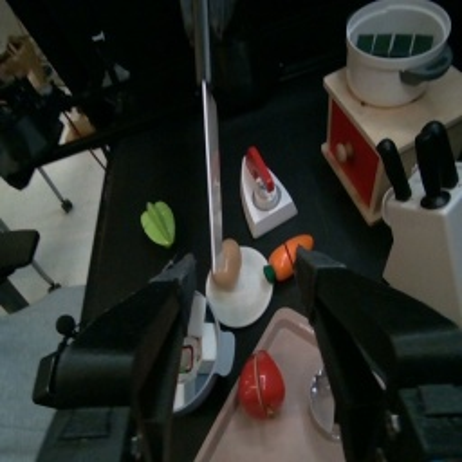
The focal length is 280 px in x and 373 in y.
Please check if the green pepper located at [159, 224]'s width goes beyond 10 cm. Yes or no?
no
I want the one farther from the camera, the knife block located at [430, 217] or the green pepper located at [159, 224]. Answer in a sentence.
It's the green pepper.
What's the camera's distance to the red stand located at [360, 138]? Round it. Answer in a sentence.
It's about 39 cm away.
